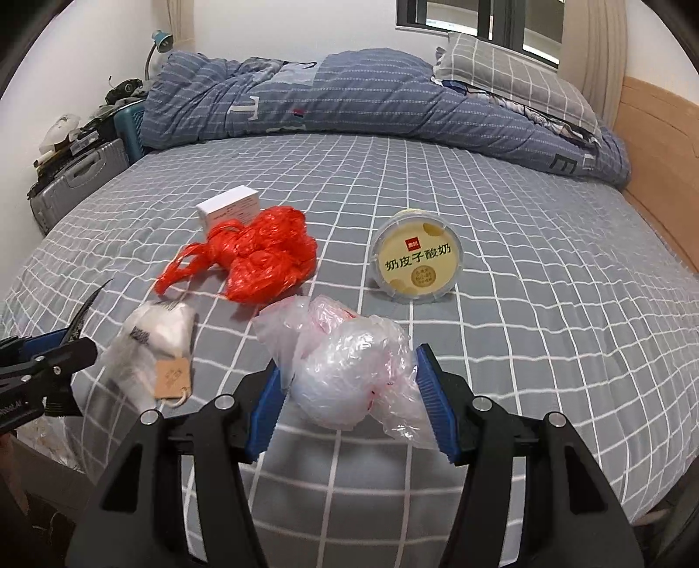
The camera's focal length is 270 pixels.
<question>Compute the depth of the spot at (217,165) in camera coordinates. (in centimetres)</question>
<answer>Roughly 58 centimetres from the viewpoint.</answer>
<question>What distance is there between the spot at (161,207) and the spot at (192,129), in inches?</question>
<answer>It comes to 22 inches.</answer>
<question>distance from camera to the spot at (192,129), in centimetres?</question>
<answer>Looks like 72 centimetres.</answer>
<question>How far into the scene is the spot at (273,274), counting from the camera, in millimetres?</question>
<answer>It's 222 millimetres away.</answer>
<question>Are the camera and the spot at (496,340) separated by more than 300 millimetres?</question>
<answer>no</answer>
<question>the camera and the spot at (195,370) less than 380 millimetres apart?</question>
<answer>yes</answer>
